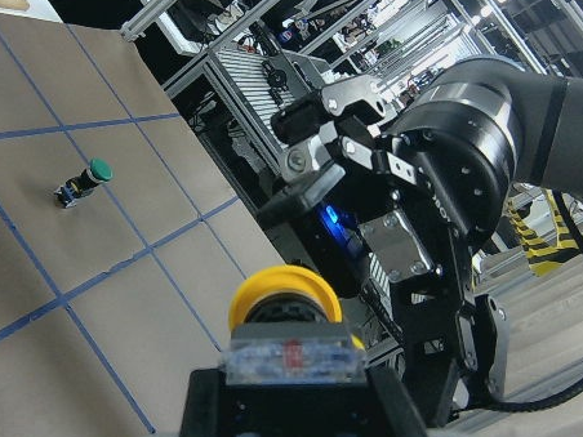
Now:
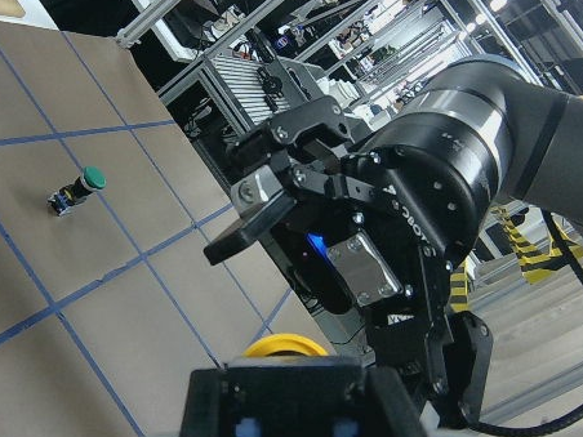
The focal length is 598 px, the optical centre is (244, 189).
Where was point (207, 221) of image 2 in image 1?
[213, 213]
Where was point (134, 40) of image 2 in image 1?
[139, 33]
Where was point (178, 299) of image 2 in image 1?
[185, 291]
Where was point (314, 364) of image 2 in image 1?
moved
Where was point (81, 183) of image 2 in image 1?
[88, 175]
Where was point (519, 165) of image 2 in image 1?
[530, 153]
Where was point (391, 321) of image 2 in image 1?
moved
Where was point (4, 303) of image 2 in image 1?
[12, 295]
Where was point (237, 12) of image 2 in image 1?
[241, 5]
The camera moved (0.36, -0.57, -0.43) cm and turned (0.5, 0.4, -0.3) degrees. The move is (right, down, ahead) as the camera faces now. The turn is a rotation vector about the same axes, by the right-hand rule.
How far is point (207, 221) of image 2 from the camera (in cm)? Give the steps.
In image 1: (213, 213)
Lens distortion: small
Corrected for the turn = (213, 213) rotated by (-0.5, -0.4, 0.3) degrees = (209, 218)
Shift in y = 218 - 221 = -3 px, too small to triangulate
Depth ≈ 123.6 cm
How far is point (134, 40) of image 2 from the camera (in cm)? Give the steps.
In image 1: (139, 33)
Lens distortion: small
Corrected for the turn = (139, 33) rotated by (-0.5, -0.4, 0.3) degrees = (136, 38)
Shift in x = 136 - 134 = 2 px, too small to triangulate
Depth ≈ 141.1 cm
